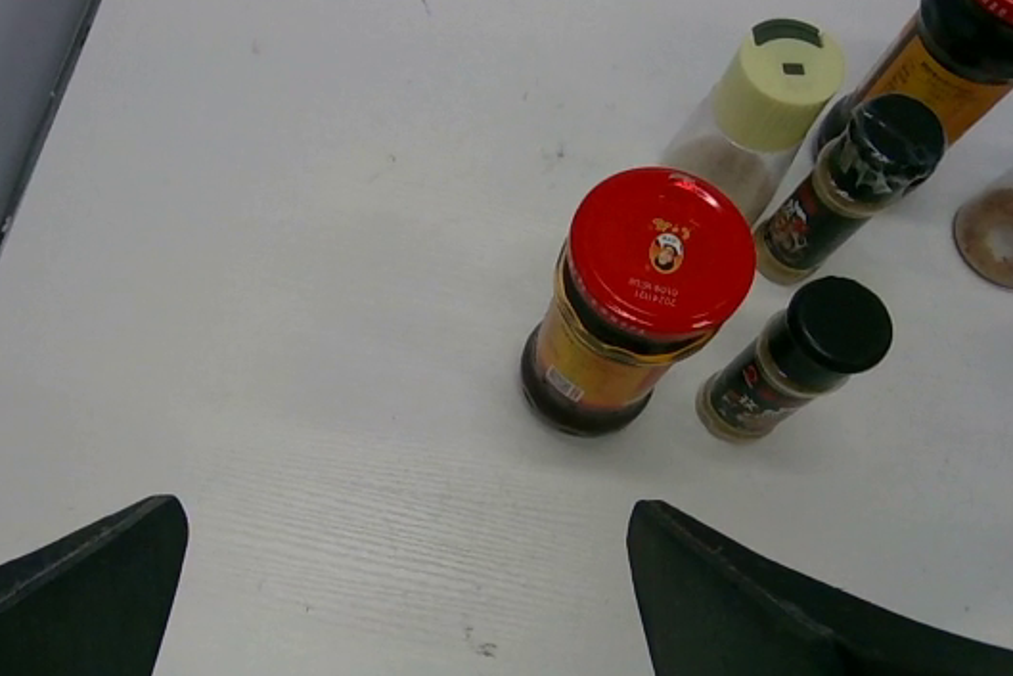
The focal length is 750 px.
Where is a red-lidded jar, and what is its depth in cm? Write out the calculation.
Location: (657, 263)
Edges: (563, 246), (688, 353)
Apparent size = √((688 − 563)² + (353 − 246)²) = 165 px
Physical size ≈ 5.9 cm
Distance = focal length × physical size / apparent size = 750 × 5.9 / 165 = 26.8 cm
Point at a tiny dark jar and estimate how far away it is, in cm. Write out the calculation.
Location: (832, 334)
Edges: (768, 324), (814, 397)
Apparent size = √((814 − 768)² + (397 − 324)²) = 86 px
Physical size ≈ 3.5 cm
Distance = focal length × physical size / apparent size = 750 × 3.5 / 86 = 30.5 cm
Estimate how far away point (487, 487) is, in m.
0.363
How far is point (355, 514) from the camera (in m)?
0.356
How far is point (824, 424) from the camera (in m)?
0.379
